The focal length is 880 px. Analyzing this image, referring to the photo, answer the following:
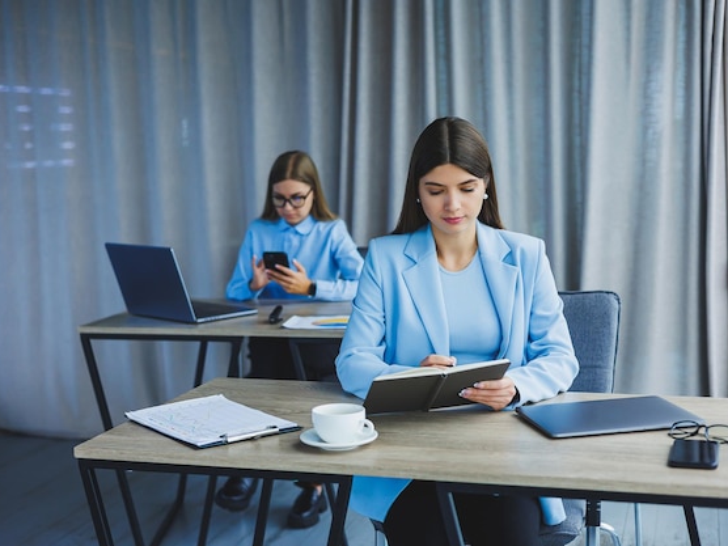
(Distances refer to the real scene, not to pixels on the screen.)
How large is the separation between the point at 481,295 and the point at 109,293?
2762mm

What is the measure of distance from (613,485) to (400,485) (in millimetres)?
541

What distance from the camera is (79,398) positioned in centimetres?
438

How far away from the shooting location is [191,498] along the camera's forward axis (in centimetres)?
331

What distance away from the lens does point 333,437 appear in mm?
1464

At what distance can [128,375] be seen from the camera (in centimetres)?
430

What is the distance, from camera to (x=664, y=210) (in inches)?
135

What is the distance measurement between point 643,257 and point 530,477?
7.75ft

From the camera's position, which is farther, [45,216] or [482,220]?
[45,216]

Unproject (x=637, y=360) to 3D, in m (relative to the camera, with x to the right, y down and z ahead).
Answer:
(1.10, 0.35, 3.53)

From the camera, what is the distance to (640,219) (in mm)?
3485

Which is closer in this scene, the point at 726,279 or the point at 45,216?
the point at 726,279

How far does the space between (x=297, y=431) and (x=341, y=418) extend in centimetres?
17

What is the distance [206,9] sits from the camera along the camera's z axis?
4052 millimetres

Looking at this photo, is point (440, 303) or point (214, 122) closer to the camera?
point (440, 303)

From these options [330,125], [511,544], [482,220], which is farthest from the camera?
[330,125]

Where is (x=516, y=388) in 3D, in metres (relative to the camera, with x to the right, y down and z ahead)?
(0.30, 0.22, 1.71)

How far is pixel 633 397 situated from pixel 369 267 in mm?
642

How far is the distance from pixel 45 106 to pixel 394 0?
5.91 feet

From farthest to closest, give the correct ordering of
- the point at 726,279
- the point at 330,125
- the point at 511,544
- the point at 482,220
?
the point at 330,125, the point at 726,279, the point at 482,220, the point at 511,544

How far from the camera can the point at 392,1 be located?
12.4 feet

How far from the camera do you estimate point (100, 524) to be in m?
1.64

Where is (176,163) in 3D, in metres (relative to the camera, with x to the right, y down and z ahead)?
(-0.88, -0.52, 4.17)
